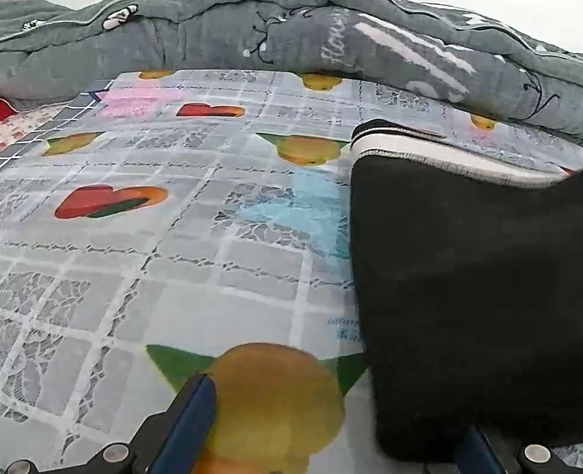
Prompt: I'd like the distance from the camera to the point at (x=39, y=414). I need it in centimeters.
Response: Somewhere near 10.2 cm.

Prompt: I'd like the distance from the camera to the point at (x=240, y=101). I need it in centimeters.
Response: Somewhere near 44.9 cm.

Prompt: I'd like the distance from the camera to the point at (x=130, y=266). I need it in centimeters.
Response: Somewhere near 17.0 cm.

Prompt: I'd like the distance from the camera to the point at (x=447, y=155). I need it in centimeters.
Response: Somewhere near 24.1 cm.

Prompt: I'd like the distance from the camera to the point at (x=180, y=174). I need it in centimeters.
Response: Somewhere near 25.9 cm.

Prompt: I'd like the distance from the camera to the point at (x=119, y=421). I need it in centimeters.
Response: Somewhere near 10.5 cm.

